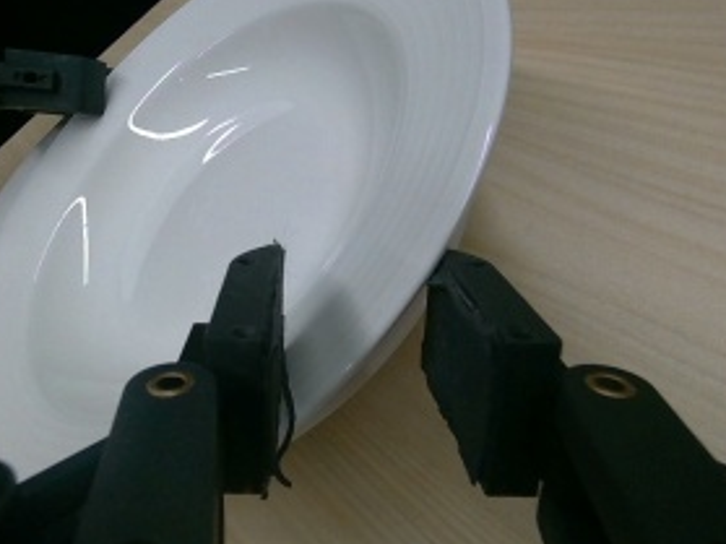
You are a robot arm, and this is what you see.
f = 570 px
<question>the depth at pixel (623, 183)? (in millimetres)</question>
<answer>191 millimetres</answer>
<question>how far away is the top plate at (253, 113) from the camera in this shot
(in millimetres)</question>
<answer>219 millimetres</answer>
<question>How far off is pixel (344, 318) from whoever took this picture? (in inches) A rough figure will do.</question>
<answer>4 inches</answer>
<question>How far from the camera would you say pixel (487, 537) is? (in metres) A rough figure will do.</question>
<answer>0.15 metres</answer>
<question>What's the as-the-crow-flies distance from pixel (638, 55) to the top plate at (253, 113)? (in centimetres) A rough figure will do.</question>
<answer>15 centimetres</answer>
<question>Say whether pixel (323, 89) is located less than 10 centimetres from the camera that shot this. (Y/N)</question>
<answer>N</answer>
